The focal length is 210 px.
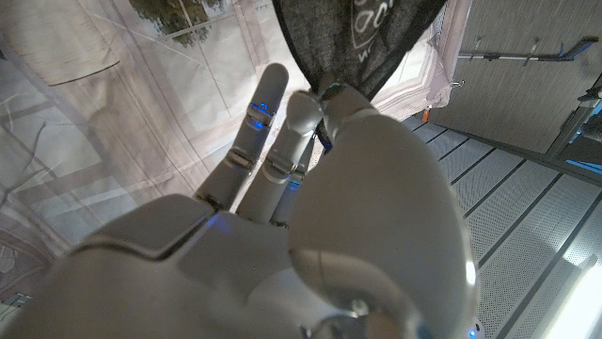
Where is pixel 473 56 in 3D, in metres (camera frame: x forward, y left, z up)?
(1.517, -1.224, 0.808)

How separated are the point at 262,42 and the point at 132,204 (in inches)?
17.10

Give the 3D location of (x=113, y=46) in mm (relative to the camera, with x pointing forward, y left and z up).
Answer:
(358, 328, 206)

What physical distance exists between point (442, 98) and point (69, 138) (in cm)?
121.6

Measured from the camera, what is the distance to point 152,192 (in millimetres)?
471

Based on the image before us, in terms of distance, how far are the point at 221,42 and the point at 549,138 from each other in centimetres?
213.1

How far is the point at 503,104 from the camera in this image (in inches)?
60.30

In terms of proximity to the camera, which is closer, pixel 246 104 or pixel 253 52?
pixel 253 52

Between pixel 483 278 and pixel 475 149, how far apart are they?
1.095m

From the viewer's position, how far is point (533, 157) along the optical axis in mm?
1562

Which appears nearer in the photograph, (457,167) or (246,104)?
(246,104)

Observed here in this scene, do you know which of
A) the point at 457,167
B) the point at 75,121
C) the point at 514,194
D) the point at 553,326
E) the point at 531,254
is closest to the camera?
the point at 75,121

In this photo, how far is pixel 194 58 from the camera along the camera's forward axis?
39.3 cm

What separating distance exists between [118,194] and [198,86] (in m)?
0.283

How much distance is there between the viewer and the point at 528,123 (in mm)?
1492

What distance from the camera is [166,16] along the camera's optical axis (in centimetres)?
36.2

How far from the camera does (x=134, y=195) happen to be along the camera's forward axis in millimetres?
463

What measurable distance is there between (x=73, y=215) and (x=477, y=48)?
86.99 inches

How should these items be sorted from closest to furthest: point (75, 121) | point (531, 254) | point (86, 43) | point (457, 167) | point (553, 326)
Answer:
point (86, 43), point (75, 121), point (553, 326), point (531, 254), point (457, 167)

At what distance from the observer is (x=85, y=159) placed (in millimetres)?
415

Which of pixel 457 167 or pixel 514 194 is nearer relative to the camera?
pixel 514 194

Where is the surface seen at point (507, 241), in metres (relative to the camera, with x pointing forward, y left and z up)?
(1.193, -1.155, -0.341)

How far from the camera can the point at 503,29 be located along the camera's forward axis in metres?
1.348
